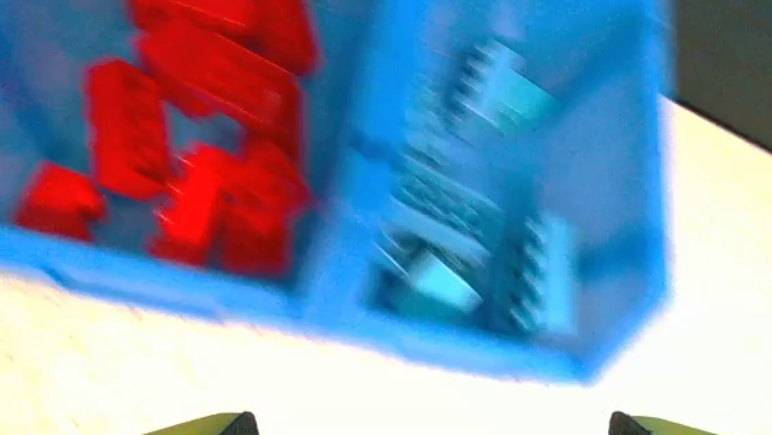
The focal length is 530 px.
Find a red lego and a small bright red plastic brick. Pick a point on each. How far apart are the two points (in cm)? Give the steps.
Red lego: at (127, 116), depth: about 26.1 cm
Small bright red plastic brick: at (60, 205), depth: about 23.8 cm
Offset across the image: about 4.9 cm
Depth offset = 26.1 - 23.8 = 2.3 cm
Distance = sqrt(offset across the image^2 + depth offset^2) = sqrt(4.9^2 + 2.3^2) = 5.4 cm
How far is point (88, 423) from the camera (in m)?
0.24
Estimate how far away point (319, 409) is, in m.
0.28
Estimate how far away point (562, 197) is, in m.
0.34
